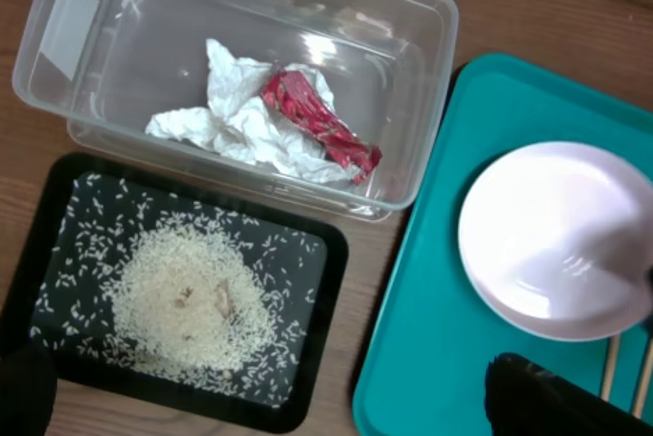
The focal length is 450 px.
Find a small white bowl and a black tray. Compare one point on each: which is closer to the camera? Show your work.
Small white bowl: pixel (567, 227), depth ≈ 46.2 cm
Black tray: pixel (81, 369), depth ≈ 40.7 cm
Comparison: 40.7 < 46.2
Closer to the camera: black tray
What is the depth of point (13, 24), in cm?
43.5
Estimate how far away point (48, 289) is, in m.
0.411
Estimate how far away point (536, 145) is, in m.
0.454
